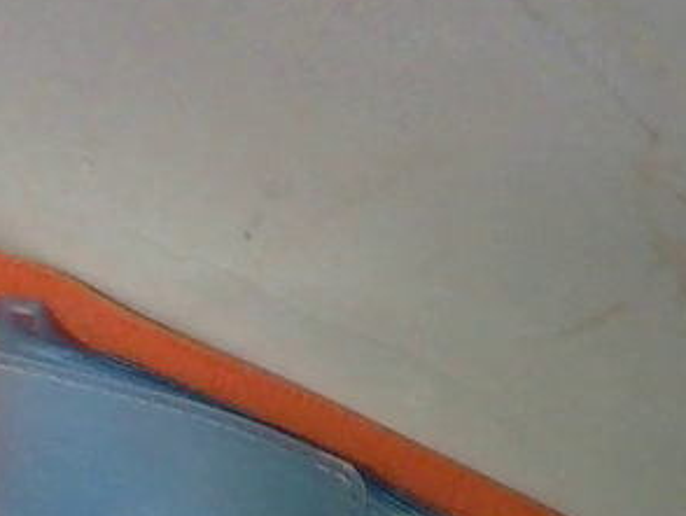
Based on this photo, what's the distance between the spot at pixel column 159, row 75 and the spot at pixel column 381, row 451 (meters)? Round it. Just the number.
0.04

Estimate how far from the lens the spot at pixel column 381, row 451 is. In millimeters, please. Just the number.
89

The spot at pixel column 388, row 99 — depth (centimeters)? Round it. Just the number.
8

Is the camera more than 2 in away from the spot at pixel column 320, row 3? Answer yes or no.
yes

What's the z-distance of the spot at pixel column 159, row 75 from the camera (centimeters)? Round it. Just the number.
9

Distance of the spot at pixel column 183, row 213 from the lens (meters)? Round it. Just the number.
0.10

